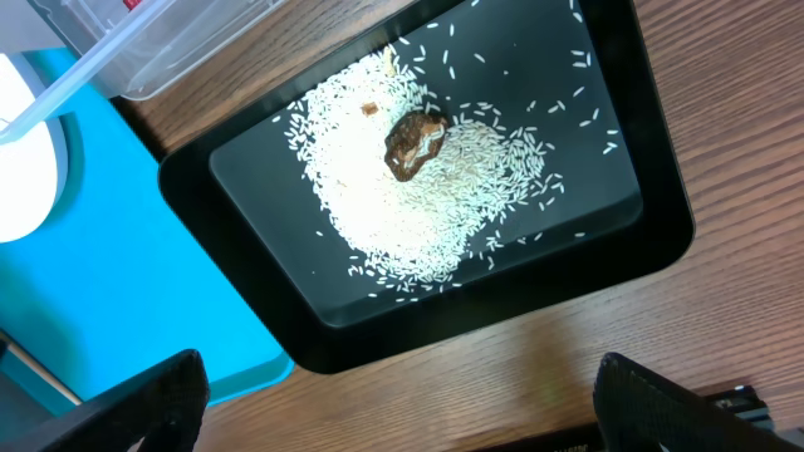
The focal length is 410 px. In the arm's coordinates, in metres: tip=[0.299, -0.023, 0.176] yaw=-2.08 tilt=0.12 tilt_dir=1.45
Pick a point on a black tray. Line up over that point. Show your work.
Black tray: at (339, 330)
Going straight down, the gripper lands at: (430, 156)
Offset right in the image ≈ -0.067 m
Offset up in the image ≈ -0.150 m
Image right, in the arm's axes = (cos(yaw), sin(yaw)) = (cos(-2.08), sin(-2.08)) = (-0.487, -0.873)
Image up, in the arm's axes = (-sin(yaw), cos(yaw)) = (0.873, -0.487)
Move = offset right × image right + offset up × image up = -0.067 × (-0.487, -0.873) + (-0.150) × (0.873, -0.487) = (-0.098, 0.132) m
Goal = tip + move = (0.299, -0.023) + (-0.098, 0.132) = (0.201, 0.109) m
Distance to move = √((-0.098)² + 0.132²) = 0.164 m
Lined up before moving (within 0.02 m)? 0.164 ≥ 0.02, so no
